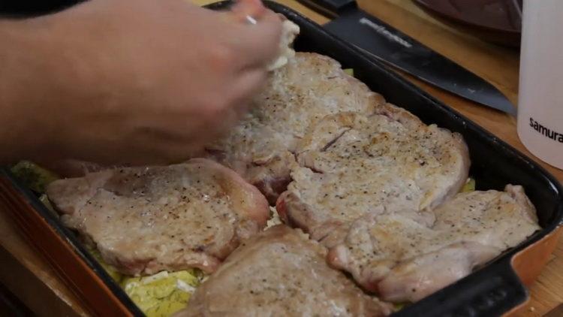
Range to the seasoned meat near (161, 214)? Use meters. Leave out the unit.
0.629
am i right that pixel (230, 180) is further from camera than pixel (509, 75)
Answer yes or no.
No.
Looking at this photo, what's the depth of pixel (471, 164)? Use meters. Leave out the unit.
0.655
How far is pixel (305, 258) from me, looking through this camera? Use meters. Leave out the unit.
0.596
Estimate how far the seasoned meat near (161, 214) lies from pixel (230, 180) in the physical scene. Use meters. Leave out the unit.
0.046
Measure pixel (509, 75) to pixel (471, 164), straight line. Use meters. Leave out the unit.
0.132
